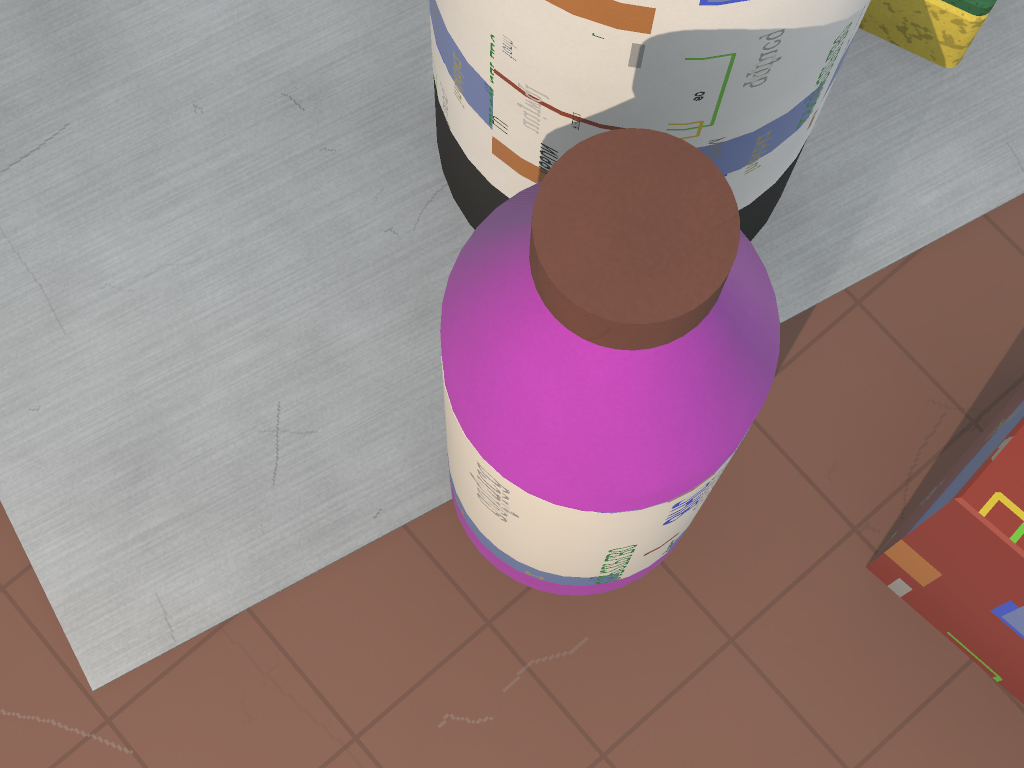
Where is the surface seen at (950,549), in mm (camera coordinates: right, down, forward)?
(88, 33, 350)

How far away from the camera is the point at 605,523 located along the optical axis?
12.37 inches

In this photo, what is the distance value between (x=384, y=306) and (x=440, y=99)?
0.186ft

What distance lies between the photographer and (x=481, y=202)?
15.71 inches

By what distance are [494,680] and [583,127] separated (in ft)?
0.439

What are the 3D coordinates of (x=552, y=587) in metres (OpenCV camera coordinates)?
(0.009, 0.046, 0.390)

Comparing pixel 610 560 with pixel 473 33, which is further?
pixel 610 560

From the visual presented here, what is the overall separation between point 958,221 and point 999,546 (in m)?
0.120

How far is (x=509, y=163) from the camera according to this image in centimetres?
36.3

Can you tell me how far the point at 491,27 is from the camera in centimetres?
31.2

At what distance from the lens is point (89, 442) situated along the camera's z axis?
0.405m

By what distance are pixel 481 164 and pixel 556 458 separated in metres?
0.110

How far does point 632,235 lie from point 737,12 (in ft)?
0.173

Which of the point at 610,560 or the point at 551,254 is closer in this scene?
the point at 551,254

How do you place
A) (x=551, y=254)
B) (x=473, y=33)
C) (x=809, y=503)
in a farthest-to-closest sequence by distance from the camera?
1. (x=809, y=503)
2. (x=473, y=33)
3. (x=551, y=254)

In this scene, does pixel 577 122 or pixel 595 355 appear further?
pixel 577 122

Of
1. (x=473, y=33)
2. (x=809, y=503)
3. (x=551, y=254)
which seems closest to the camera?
(x=551, y=254)

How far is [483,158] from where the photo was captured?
0.373 meters

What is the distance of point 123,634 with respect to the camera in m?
0.393

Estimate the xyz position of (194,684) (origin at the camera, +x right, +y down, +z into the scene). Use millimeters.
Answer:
(-71, 68, 392)

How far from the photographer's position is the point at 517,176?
1.200 feet

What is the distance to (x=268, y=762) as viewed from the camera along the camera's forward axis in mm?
388

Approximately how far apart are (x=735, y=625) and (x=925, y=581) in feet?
0.149
